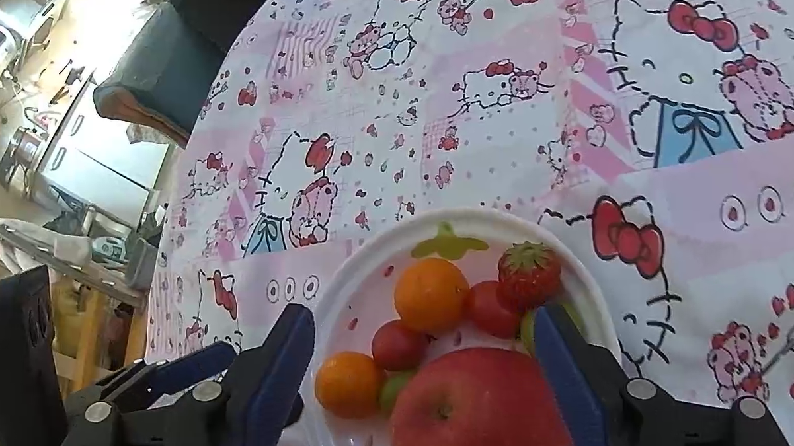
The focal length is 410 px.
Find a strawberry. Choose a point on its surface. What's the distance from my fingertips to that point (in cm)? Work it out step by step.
Where the fingertips would meet: pixel (426, 317), depth ≈ 12.9 cm
Strawberry: pixel (528, 274), depth ≈ 18.9 cm
Ahead = object depth - fingertip depth = 18.9 - 12.9 = 6.0 cm
Right of the fingertips ≈ 4.9 cm
Down from the fingertips ≈ -0.4 cm
Straight-line distance = √(ahead² + right² + down²) = √(6.0² + 4.9² + (-0.4)²) = 7.8 cm
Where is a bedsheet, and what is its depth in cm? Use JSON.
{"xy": [704, 228], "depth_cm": 16.2}
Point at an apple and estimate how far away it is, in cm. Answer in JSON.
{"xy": [479, 427], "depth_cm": 13.9}
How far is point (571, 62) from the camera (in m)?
0.246
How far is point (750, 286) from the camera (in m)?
0.139
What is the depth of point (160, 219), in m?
1.921
